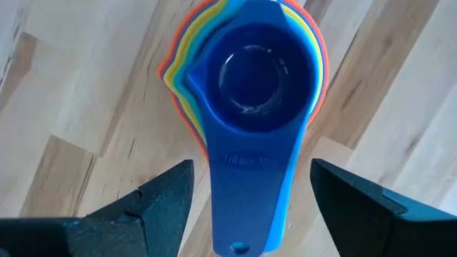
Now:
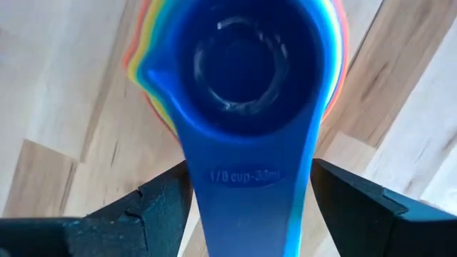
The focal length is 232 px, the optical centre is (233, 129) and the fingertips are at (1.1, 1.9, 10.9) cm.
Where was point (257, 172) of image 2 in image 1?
[259, 158]
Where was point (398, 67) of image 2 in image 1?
[370, 84]
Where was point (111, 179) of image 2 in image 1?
[127, 172]
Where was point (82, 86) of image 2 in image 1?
[107, 91]
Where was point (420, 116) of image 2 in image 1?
[387, 124]
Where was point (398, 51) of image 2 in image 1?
[369, 71]
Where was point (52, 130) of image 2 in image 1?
[76, 128]
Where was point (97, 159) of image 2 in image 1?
[115, 154]
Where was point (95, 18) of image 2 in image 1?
[123, 34]
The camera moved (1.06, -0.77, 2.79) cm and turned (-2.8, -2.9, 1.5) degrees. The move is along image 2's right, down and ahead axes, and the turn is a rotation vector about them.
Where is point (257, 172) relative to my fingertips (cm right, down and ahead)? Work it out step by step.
Match in image 1: (259, 158)
Lens distortion: small
With the camera's turn undone = (259, 158) rotated by (2.8, 2.9, -1.5) degrees = (271, 146)
Shift in y = 146 - 172 = -26 px
Pixels from centre = 146 - 129 = 17 px
Depth = (focal length · move down - pixels from centre · move ahead) / shift = (232 · (-0.77) - 17 · 2.79) / (-26) = (-178.64 - 47.43) / (-26) = -226.07 / (-26) = 8.7 cm
Right of the camera = (x - centre x) · depth / focal length = (257 - 233) · 8.7 / 232 = 0.9 cm
Down from the camera = (y - centre y) · depth / focal length = (172 - 129) · 8.7 / 232 = 1.6 cm
From the fingertips = (right, down, depth) - fingertips = (0.9, 1.6, 8.7) - (1.1, 1.9, 10.9) = (-0.2, -0.3, -2.2) cm
Between the fingers? yes
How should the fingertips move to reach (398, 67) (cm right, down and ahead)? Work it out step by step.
Match in image 1: (370, 84)
Lens distortion: small, but the shift is too small to rely on once the turn is undone
Depth ≈ 14.3 cm
Right of the camera ≈ 10.3 cm
Down from the camera ≈ -3.9 cm
From the fingertips = (right, down, depth) - fingertips = (10.3, -3.9, 14.3) - (1.1, 1.9, 10.9) = (9.2, -5.8, 3.4) cm
Between the fingers? no
